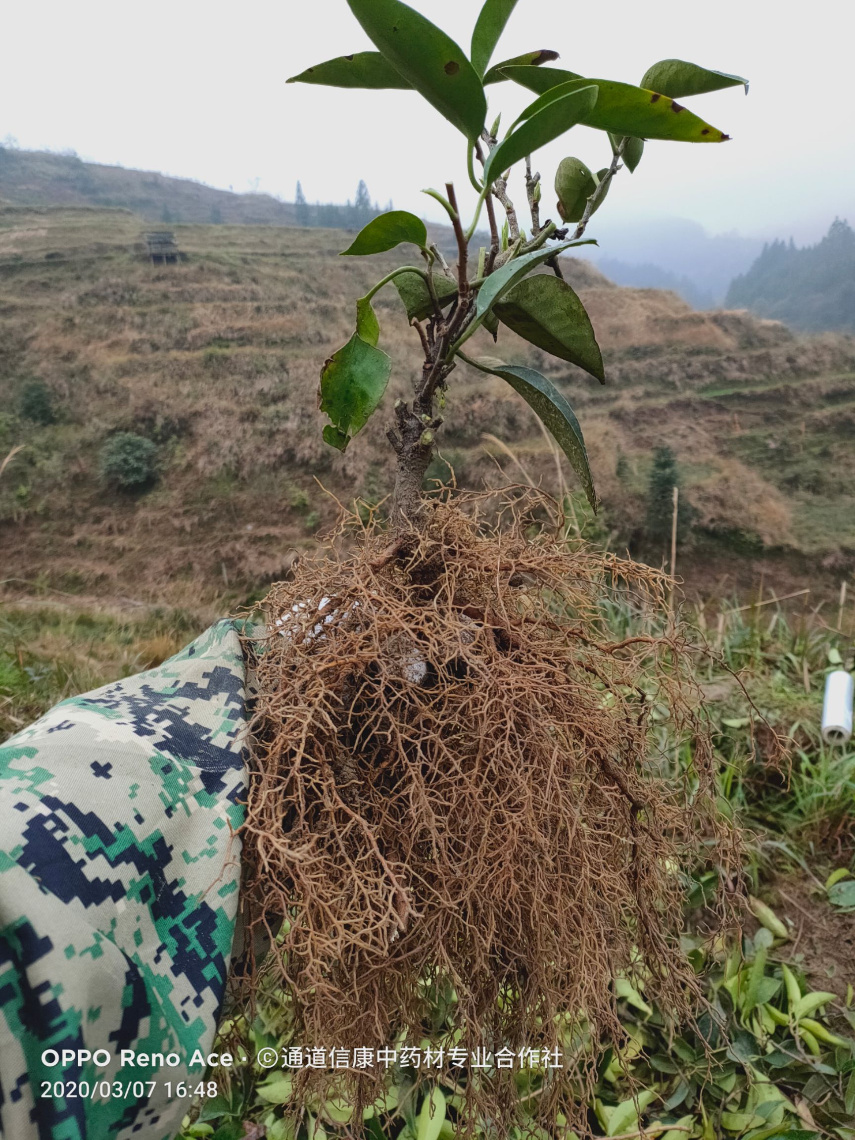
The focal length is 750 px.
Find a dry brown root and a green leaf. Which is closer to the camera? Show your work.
Dry brown root: at (471, 792), depth ~ 38.4 cm
Green leaf: at (623, 106), depth ~ 33.9 cm
Comparison: 33.9 < 38.4
Closer: green leaf
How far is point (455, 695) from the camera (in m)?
0.402
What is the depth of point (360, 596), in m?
0.412
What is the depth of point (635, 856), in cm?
45.1
